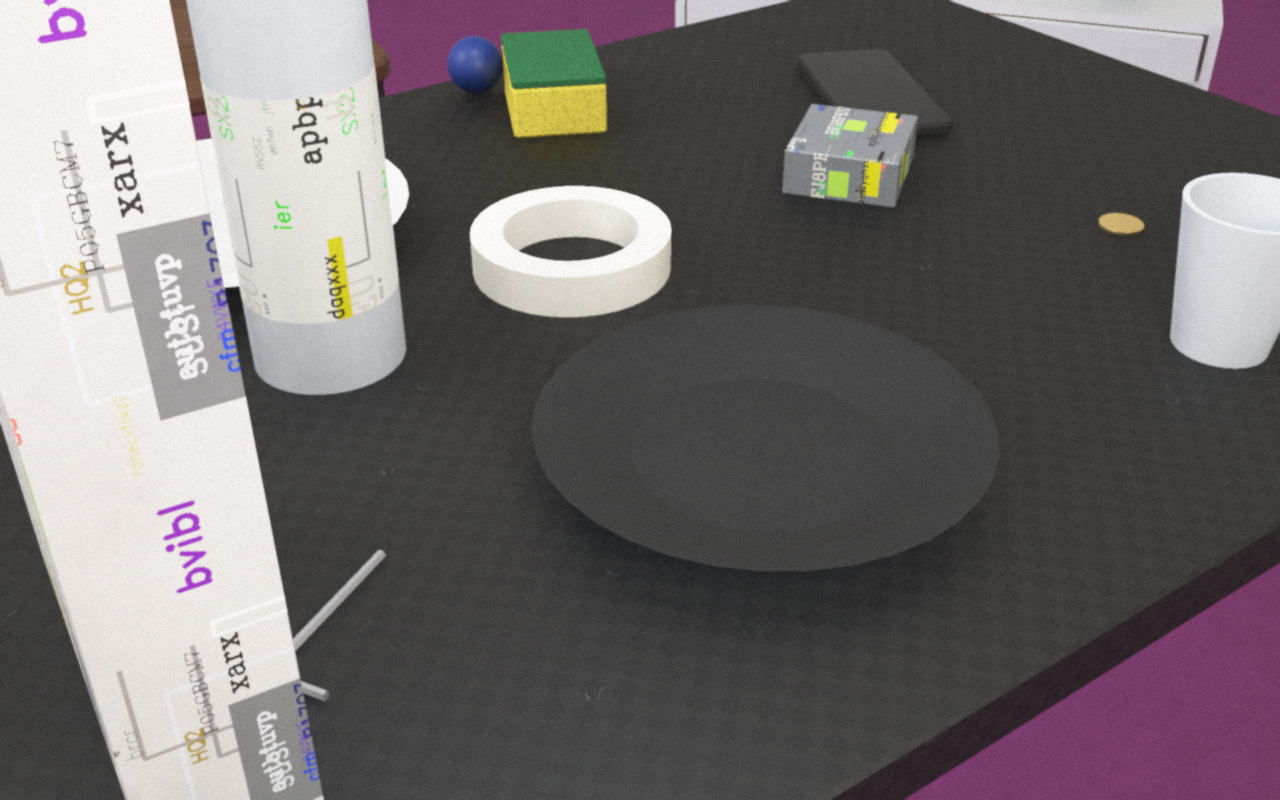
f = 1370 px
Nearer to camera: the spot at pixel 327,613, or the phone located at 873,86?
The spot at pixel 327,613.
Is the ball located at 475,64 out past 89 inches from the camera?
No.
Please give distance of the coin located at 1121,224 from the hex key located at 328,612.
20.8 inches.
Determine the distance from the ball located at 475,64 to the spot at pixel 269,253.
15.2 inches.
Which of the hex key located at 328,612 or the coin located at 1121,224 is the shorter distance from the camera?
The hex key.
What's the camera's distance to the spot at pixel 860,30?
43.7 inches.
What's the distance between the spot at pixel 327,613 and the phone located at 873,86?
24.3 inches.
